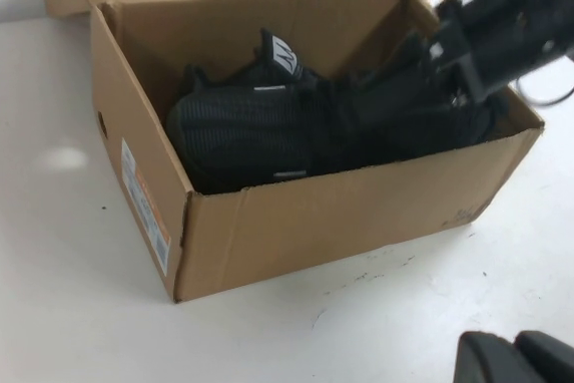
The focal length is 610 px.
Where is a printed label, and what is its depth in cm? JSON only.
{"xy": [133, 179], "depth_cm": 48.9}
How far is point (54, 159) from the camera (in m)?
0.539
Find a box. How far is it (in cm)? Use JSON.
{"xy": [226, 241], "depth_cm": 43.0}
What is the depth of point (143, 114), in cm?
42.6
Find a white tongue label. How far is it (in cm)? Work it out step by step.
Location: (284, 55)
Edge pixels: (273, 44), (296, 68)
Apparent size = √((296 − 273)² + (68 − 44)²) = 33 px
Real size ≈ 2.8 cm
Depth = focal length × real size ÷ apparent size = 610 × 2.8 ÷ 33 = 51.8 cm
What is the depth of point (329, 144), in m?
0.460
